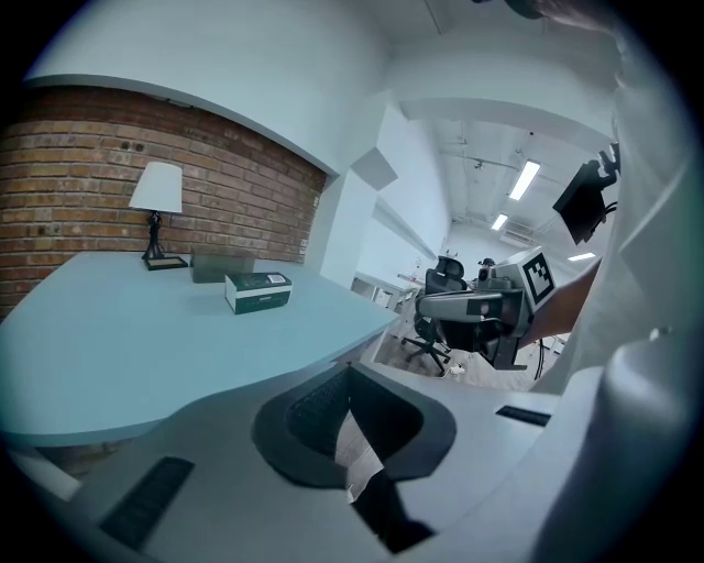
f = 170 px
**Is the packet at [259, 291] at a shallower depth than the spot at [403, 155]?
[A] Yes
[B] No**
[A] Yes

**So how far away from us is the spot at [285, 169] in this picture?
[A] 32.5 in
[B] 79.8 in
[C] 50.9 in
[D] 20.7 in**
[A] 32.5 in

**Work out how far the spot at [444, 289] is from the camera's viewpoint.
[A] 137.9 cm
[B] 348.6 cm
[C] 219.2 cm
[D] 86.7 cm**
[A] 137.9 cm

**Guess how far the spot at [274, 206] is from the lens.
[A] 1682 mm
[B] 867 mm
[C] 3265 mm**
[B] 867 mm

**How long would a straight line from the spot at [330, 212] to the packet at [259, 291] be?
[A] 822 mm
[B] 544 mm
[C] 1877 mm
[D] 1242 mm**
[A] 822 mm

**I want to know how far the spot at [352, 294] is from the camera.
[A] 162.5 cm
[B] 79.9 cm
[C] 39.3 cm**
[B] 79.9 cm

